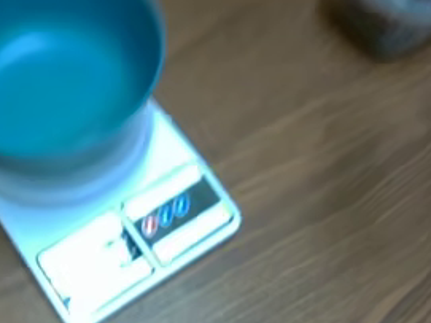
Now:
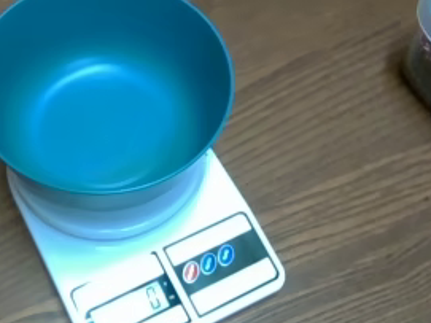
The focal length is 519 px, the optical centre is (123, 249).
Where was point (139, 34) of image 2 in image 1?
[70, 2]
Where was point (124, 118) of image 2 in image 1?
[67, 86]
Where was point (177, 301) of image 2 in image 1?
[139, 254]
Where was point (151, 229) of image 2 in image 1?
[107, 188]
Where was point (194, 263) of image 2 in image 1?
[152, 216]
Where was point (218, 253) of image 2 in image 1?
[174, 204]
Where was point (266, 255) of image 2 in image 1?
[219, 199]
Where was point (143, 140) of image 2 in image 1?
[88, 105]
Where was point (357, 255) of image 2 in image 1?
[306, 191]
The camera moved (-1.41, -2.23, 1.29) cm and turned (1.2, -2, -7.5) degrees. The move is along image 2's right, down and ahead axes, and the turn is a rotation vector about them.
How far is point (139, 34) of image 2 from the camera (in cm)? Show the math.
Match in image 1: (70, 2)
Lens distortion: small
Corrected for the turn = (70, 2) rotated by (-1.2, 2, 7.5) degrees = (120, 12)
Parallax in y = 12 - 34 = -22 px
Pixels from centre = 12 - 249 = -237 px
Depth = (focal length * move down - pixels from centre * move ahead) / parallax = (519 * (-2.23) - (-237) * 1.29) / (-22) = (-1157.37 - (-305.73)) / (-22) = -851.64 / (-22) = 38.7 cm
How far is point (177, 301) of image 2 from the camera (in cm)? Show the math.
Match in image 1: (139, 254)
Lens distortion: small
Corrected for the turn = (139, 254) rotated by (-1.2, 2, 7.5) degrees = (156, 268)
Parallax in y = 268 - 301 = -33 px
Pixels from centre = 268 - 249 = 19 px
Depth = (focal length * move down - pixels from centre * move ahead) / parallax = (519 * (-2.23) - 19 * 1.29) / (-33) = (-1157.37 - 24.51) / (-33) = -1181.88 / (-33) = 35.8 cm
